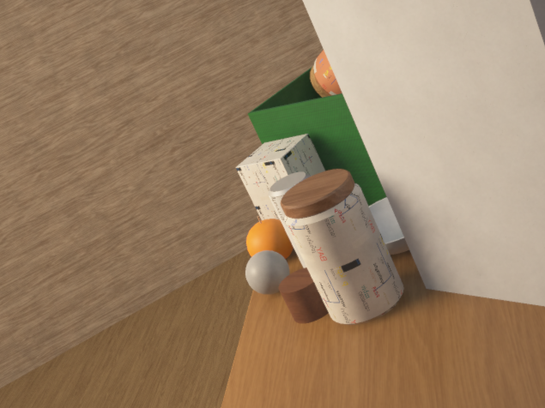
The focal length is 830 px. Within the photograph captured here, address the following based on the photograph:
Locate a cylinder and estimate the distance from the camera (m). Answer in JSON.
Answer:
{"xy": [302, 297], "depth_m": 0.904}

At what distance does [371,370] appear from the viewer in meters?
0.780

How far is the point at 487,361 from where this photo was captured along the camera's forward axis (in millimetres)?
716

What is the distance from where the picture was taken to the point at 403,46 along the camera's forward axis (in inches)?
27.78

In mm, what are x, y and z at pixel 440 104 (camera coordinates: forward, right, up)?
(710, 144, 85)

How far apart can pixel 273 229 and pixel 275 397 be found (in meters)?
0.306

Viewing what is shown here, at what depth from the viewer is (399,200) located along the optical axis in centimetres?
82.4

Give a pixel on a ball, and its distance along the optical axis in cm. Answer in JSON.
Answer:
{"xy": [266, 272], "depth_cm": 99.1}

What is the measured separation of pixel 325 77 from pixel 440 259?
0.448 meters

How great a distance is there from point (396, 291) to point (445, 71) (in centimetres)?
26.8

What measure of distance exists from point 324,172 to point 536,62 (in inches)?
11.97

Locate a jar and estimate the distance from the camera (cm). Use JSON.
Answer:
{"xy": [342, 247], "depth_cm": 82.6}

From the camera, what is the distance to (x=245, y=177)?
110.8 cm

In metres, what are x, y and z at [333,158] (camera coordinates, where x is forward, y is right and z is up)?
(1.113, 0.082, 0.061)

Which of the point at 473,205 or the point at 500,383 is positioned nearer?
the point at 500,383

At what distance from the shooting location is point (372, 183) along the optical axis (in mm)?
1093

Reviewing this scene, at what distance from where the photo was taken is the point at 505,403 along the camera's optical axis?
25.88 inches

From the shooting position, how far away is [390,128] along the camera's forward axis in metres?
0.775
